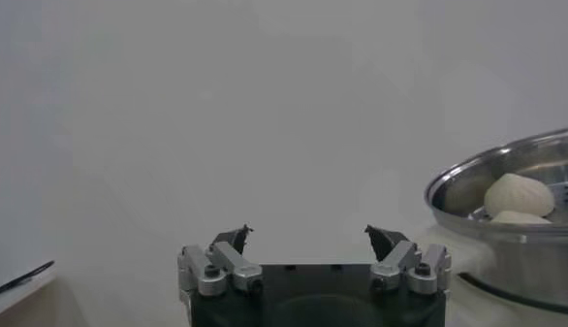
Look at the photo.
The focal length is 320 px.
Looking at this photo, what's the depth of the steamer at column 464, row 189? 17.1 inches
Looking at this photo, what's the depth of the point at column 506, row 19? 22.9 inches
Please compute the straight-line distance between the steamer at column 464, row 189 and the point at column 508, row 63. 13.2 inches
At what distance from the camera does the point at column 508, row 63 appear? 23.5 inches
